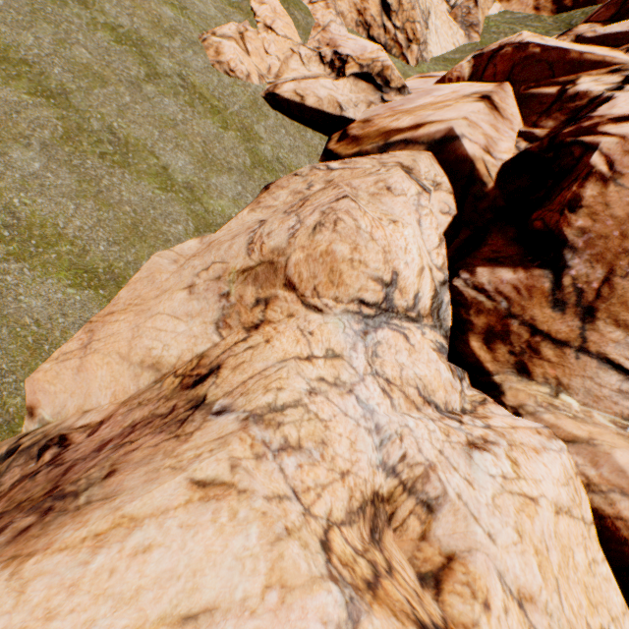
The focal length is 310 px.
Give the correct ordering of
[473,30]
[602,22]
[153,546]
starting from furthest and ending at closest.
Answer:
1. [473,30]
2. [602,22]
3. [153,546]

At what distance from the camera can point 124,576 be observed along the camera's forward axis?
6.66 ft

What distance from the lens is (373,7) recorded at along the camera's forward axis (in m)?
15.2

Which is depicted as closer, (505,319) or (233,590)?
(233,590)

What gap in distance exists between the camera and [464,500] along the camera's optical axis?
3.91m

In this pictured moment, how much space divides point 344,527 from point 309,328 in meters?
3.07

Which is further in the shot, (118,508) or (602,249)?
(602,249)

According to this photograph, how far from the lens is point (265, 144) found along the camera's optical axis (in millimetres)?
9875

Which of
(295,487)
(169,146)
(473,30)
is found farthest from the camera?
(473,30)

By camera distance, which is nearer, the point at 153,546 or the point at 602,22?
the point at 153,546

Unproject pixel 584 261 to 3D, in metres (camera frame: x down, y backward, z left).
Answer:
(-0.97, -5.81, -4.98)

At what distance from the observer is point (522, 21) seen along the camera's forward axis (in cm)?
2059

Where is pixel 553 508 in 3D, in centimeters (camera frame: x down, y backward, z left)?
(267, -432, -329)

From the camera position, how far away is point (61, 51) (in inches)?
313

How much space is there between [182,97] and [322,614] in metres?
11.4

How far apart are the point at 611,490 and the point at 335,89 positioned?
12.9 metres

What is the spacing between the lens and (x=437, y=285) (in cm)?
664

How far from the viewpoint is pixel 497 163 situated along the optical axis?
857cm

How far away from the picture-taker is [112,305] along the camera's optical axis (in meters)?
6.61

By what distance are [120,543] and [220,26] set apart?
49.6 feet

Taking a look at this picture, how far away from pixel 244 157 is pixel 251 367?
7.19 metres

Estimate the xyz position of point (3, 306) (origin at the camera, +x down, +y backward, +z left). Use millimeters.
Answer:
(-156, -5855, 5791)

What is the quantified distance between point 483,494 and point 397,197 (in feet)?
18.7
